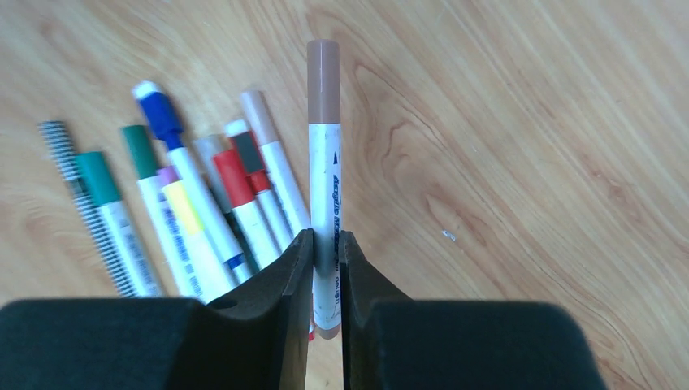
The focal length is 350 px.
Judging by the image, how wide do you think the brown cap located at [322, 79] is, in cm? Around 1.2 cm, I'd say.
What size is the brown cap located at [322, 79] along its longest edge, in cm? Approximately 3.0 cm.
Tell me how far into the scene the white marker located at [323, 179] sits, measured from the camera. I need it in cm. Roughly 13.4 cm.
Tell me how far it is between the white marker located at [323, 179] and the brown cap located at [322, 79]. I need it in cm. 3.7 cm or so.
